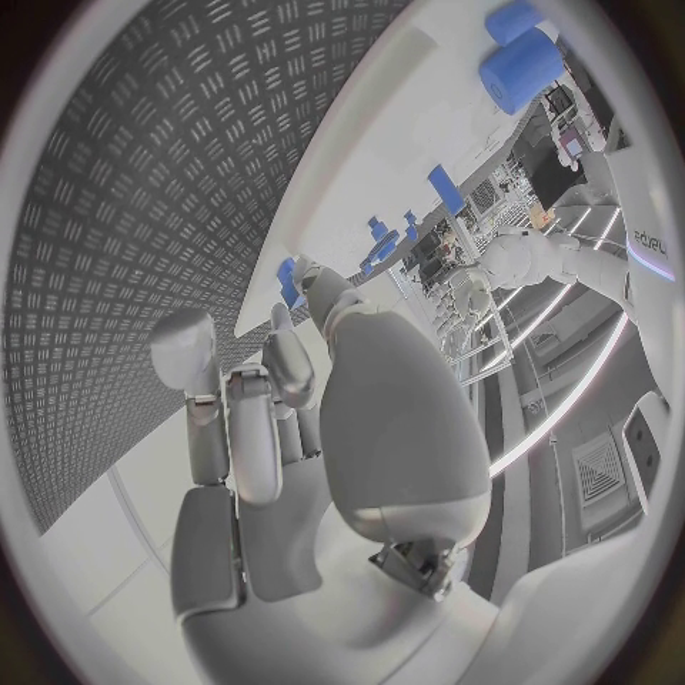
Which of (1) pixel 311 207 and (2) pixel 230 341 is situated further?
(2) pixel 230 341

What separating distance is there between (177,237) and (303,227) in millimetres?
72

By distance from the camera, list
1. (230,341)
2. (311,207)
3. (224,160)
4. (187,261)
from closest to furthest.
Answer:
(224,160) → (187,261) → (311,207) → (230,341)

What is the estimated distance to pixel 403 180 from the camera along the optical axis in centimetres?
12.2

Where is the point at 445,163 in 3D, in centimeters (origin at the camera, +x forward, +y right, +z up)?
(13.6, 10.4, 13.8)

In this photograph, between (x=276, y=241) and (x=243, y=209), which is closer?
(x=243, y=209)

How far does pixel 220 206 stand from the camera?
0.069m

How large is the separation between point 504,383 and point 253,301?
3738mm

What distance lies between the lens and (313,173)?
0.080 metres

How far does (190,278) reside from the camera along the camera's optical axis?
8.7 centimetres

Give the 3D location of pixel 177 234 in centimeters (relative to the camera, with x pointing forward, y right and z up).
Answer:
(6.1, -6.8, 3.7)

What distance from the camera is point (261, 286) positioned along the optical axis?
13.8cm

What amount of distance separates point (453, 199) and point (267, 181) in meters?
0.149

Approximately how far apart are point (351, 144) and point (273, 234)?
58mm

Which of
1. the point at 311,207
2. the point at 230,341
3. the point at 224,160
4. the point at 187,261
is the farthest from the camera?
the point at 230,341

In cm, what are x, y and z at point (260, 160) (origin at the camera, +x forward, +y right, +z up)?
(6.4, -3.3, 6.3)

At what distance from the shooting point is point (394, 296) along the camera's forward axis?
4.607 feet

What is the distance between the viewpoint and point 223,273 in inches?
4.21

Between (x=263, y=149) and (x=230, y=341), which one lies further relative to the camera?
(x=230, y=341)

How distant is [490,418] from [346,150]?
348.0 cm

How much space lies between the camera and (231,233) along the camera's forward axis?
0.286 ft

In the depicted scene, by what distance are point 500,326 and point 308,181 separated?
1647 mm

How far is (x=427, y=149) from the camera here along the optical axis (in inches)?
3.84
